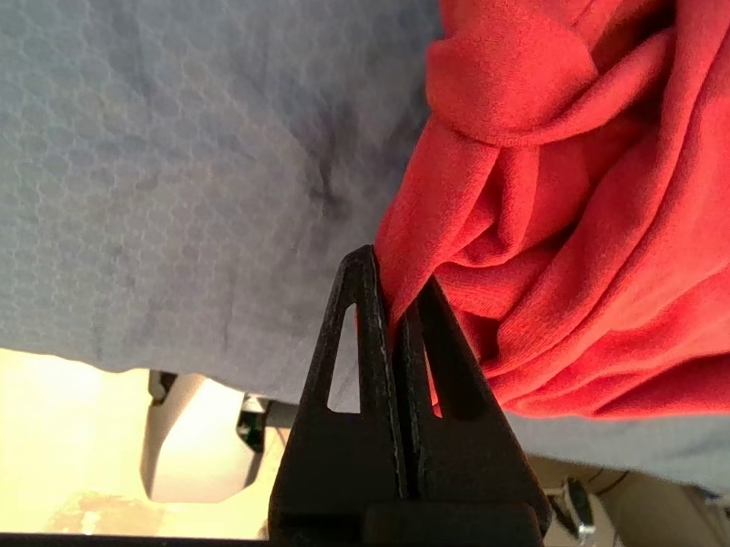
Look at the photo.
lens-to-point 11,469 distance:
1.059 m
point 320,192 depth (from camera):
0.161 m
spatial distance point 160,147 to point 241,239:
0.039 m
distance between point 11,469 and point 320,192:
1.281 m
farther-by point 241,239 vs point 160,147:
0.024 m
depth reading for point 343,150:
0.154 m
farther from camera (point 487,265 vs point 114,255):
point 114,255
